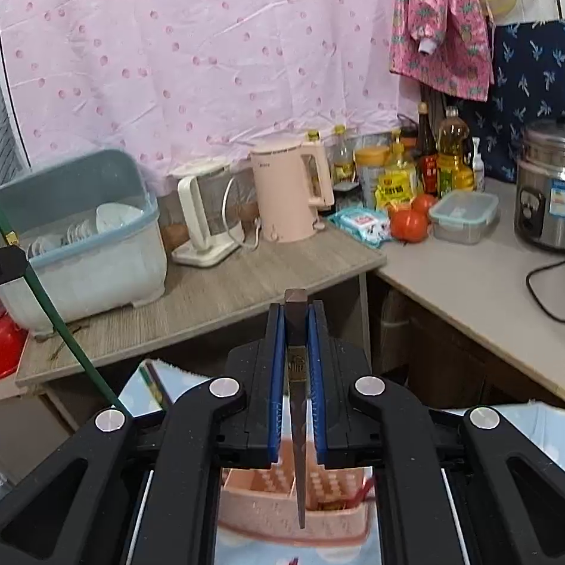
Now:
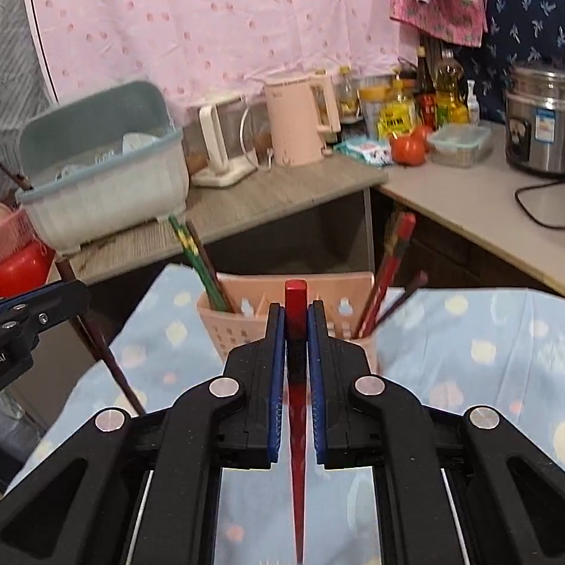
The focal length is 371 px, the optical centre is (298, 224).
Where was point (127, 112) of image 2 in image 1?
[102, 180]
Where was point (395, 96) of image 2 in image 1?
[394, 161]
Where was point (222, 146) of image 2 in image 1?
[203, 222]
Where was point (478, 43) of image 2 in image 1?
[484, 96]
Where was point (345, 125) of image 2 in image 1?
[339, 193]
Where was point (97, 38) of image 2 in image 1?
[70, 95]
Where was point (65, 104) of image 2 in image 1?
[38, 169]
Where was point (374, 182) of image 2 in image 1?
[371, 266]
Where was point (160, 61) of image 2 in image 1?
[137, 122]
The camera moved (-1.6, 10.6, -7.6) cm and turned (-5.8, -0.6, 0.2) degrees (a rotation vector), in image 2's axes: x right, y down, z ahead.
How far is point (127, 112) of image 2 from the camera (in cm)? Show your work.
Same point in image 1: (102, 180)
Lens distortion: too large to triangulate
Estimated depth ≈ 82.6 cm
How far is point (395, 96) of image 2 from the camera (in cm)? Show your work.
Same point in image 1: (394, 161)
Lens distortion: too large to triangulate
Estimated depth ≈ 101.0 cm
